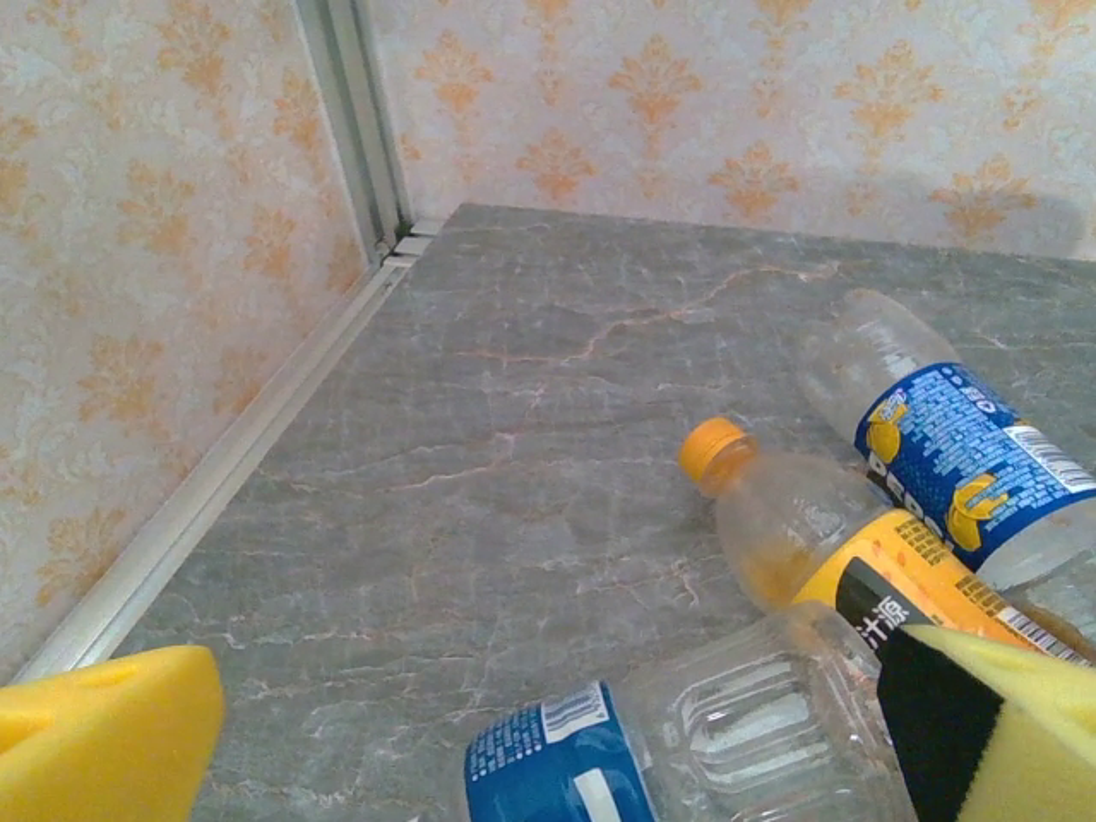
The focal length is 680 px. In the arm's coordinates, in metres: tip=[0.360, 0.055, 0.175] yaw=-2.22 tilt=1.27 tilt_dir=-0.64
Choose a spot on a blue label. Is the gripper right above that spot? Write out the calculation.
Blue label: pixel (553, 762)
Where the gripper would land: below the picture
Error right in the picture ≈ -0.003 m
Error up in the picture ≈ 0.023 m
Picture right, in the arm's axes = (cos(yaw), sin(yaw)) = (cos(-2.22), sin(-2.22)) = (-0.605, -0.797)
Picture up, in the arm's axes = (-sin(yaw), cos(yaw)) = (0.797, -0.605)
Move = error right · picture right + error up · picture up = -0.003 · (-0.605, -0.797) + 0.023 · (0.797, -0.605) = (0.020, -0.012) m
Target = tip + move = (0.360, 0.055) + (0.020, -0.012) = (0.380, 0.043) m
Length of the move = √(0.020² + (-0.012)²) = 0.023 m
Lined up (within 0.02 m)? 0.023 ≥ 0.02, so no
